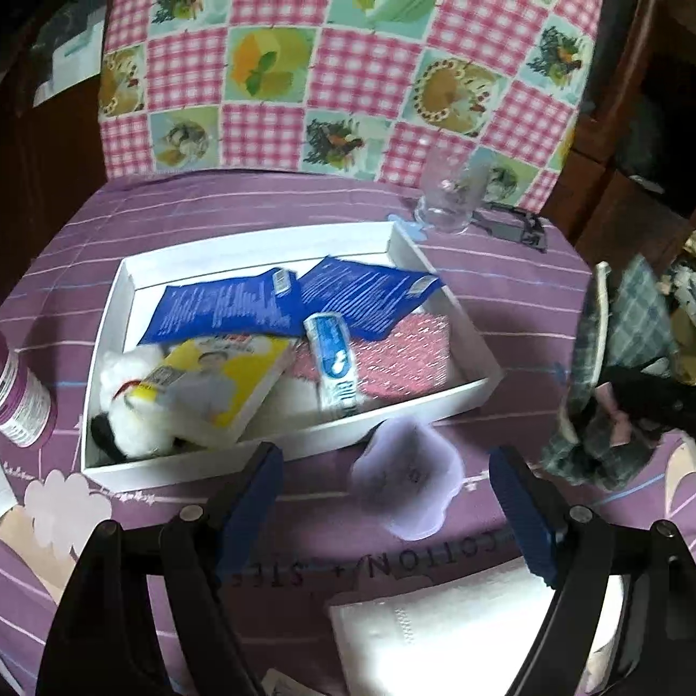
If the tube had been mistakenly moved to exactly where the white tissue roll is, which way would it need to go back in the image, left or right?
left
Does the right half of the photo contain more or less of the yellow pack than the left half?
less
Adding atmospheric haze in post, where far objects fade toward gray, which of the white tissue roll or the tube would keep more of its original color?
the white tissue roll
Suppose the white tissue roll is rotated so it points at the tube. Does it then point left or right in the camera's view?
left
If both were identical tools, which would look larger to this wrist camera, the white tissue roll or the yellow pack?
the white tissue roll
